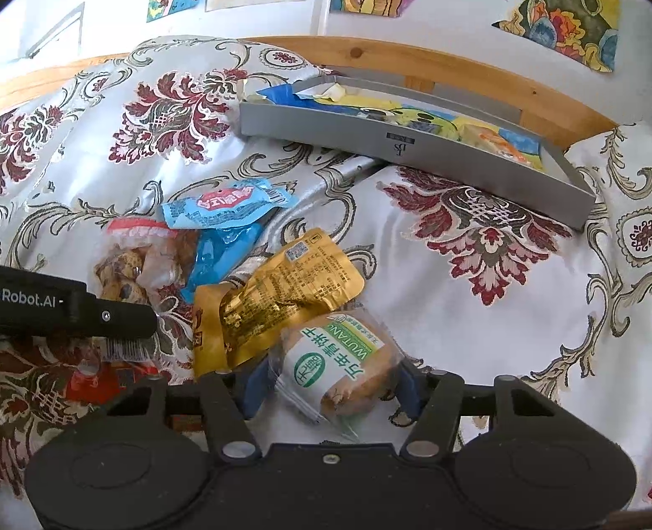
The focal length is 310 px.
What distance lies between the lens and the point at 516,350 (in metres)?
0.158

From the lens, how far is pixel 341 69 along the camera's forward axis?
438mm

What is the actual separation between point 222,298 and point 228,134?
0.217 m

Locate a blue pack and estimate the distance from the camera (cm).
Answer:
(225, 206), 19.8 cm

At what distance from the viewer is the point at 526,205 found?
223 millimetres

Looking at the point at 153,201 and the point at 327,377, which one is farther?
the point at 153,201

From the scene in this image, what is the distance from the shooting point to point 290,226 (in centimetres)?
21.0

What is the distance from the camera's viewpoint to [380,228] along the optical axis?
0.691ft

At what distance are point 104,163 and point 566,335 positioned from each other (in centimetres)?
42.0

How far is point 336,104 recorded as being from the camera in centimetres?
40.8

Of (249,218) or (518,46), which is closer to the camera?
(249,218)

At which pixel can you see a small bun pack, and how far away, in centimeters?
[341, 364], 11.0 centimeters

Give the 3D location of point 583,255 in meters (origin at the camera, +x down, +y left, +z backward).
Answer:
(-0.010, -0.195, -0.177)

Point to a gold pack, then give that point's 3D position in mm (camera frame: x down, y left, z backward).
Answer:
(278, 309), at (23, 24, -158)

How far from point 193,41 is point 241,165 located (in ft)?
0.878

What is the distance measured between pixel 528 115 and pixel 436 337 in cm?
40.7

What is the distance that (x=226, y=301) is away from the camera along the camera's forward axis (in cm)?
16.6

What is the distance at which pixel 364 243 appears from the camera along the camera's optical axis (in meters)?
0.204

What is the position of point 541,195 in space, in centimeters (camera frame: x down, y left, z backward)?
(-6.0, -17.8, -21.1)

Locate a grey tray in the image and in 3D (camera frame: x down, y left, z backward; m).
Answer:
(412, 150), at (-0.096, -0.071, -0.241)

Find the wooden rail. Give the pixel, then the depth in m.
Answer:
(454, 66), 0.371 m

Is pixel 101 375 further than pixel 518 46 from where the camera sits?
No
